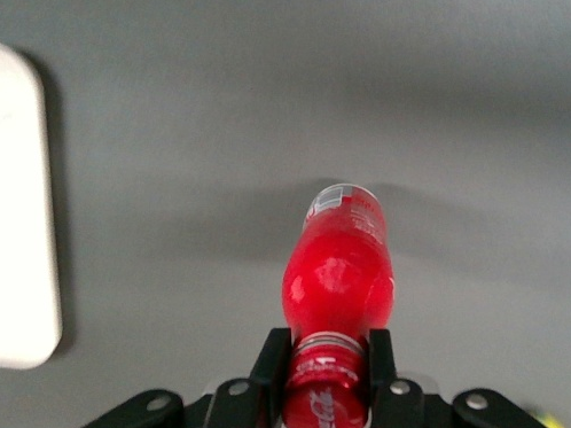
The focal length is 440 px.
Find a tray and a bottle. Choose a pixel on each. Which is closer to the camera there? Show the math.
Tray: at (13, 215), depth ≈ 34.7 cm
Bottle: at (337, 271), depth ≈ 17.5 cm
Depths: 17.5 < 34.7
Closer: bottle
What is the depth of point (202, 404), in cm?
11.0
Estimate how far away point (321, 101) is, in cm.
32.0
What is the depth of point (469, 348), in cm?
37.2
